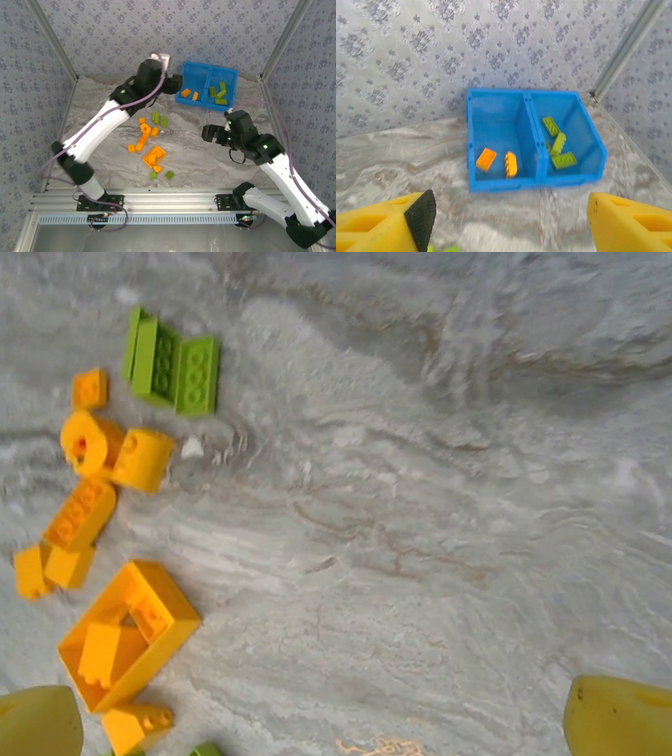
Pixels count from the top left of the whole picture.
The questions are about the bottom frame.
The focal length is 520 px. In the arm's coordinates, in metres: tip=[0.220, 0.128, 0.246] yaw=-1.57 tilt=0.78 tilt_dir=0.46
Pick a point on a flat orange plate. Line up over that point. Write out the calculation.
Flat orange plate: at (156, 608)
Spot straight below the gripper: (483, 652)
Error right in the image: about -0.213 m
Error up in the image: about 0.031 m
Image right, in the arm's axes = (cos(yaw), sin(yaw)) = (cos(-1.57), sin(-1.57)) = (0.001, -1.000)
Image up, in the arm's axes = (-sin(yaw), cos(yaw)) = (1.000, 0.001)
Move = error right * image right + error up * image up = -0.213 * (0.001, -1.000) + 0.031 * (1.000, 0.001) = (0.031, 0.213) m
Goal = tip + move = (0.220, 0.128) + (0.031, 0.213) = (0.251, 0.341) m
Length of the move = sqrt(0.031^2 + 0.213^2) = 0.215 m
Lined up already (within 0.02 m)? 0.215 >= 0.02, so no
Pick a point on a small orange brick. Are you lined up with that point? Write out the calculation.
Small orange brick: at (99, 652)
Spot straight below the gripper: (483, 652)
Error right in the image: about -0.263 m
Error up in the image: about 0.002 m
Image right, in the arm's axes = (cos(yaw), sin(yaw)) = (cos(-1.57), sin(-1.57)) = (0.001, -1.000)
Image up, in the arm's axes = (-sin(yaw), cos(yaw)) = (1.000, 0.001)
Move = error right * image right + error up * image up = -0.263 * (0.001, -1.000) + 0.002 * (1.000, 0.001) = (0.002, 0.263) m
Goal = tip + move = (0.220, 0.128) + (0.002, 0.263) = (0.222, 0.391) m
Length of the move = sqrt(0.002^2 + 0.263^2) = 0.263 m
Lined up (within 0.02 m)? 0.263 >= 0.02, so no
